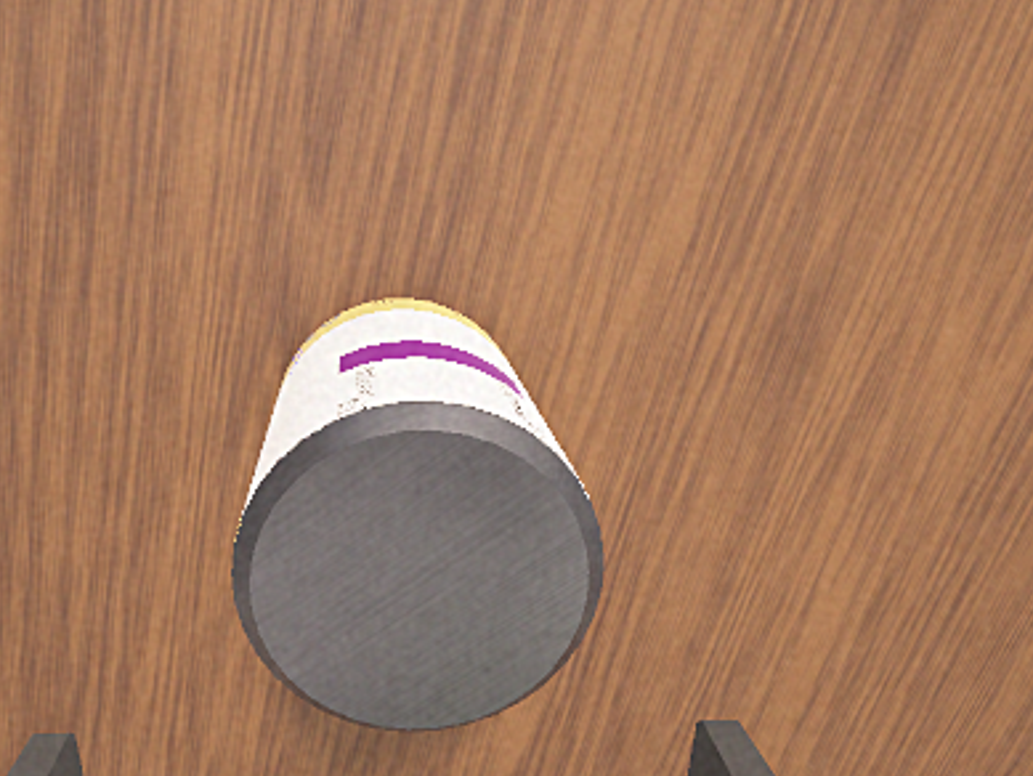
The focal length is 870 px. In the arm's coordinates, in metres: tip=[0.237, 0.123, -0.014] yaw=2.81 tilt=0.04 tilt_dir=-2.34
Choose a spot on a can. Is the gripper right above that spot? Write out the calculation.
Can: pixel (412, 527)
Where the gripper would land: (381, 604)
Error right in the image ~ 0.006 m
Error up in the image ~ 0.016 m
Image right, in the arm's axes = (cos(yaw), sin(yaw)) = (cos(2.81), sin(2.81)) = (-0.946, 0.326)
Image up, in the arm's axes = (-sin(yaw), cos(yaw)) = (-0.326, -0.946)
Move = error right * image right + error up * image up = 0.006 * (-0.946, 0.326) + 0.016 * (-0.326, -0.946) = (-0.011, -0.013) m
Target = tip + move = (0.237, 0.123) + (-0.011, -0.013) = (0.226, 0.110) m
Distance to move = sqrt((-0.011)**2 + (-0.013)**2) = 0.017 m
Lined up (within 0.02 m)? 0.017 < 0.02, so yes
